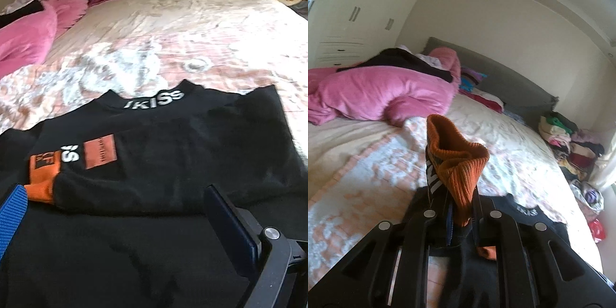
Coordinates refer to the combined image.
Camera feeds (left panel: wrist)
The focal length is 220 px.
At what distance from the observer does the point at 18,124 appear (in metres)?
0.38

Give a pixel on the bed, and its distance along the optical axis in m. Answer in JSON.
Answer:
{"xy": [243, 40], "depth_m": 0.472}

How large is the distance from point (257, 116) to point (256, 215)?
0.13 metres

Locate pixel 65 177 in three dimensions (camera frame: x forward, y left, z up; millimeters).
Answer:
(245, 103, -30)

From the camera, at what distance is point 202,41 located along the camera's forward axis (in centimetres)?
50.8

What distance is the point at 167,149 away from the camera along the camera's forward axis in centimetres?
27.3

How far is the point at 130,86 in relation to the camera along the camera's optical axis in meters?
0.41

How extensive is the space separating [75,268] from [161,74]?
364 mm

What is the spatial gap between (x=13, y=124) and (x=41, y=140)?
136 millimetres

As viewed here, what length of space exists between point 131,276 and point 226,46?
496mm

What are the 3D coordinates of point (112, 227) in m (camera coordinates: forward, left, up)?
(0.210, 0.039, -0.074)

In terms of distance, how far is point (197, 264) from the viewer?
17.4cm

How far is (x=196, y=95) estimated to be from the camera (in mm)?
327

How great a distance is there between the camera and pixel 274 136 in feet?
0.77

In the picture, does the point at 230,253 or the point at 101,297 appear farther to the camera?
the point at 101,297

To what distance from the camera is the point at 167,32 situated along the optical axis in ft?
1.96

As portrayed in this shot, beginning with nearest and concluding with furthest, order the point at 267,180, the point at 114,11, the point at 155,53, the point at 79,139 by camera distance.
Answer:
1. the point at 267,180
2. the point at 79,139
3. the point at 155,53
4. the point at 114,11

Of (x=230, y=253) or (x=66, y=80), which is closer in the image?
(x=230, y=253)
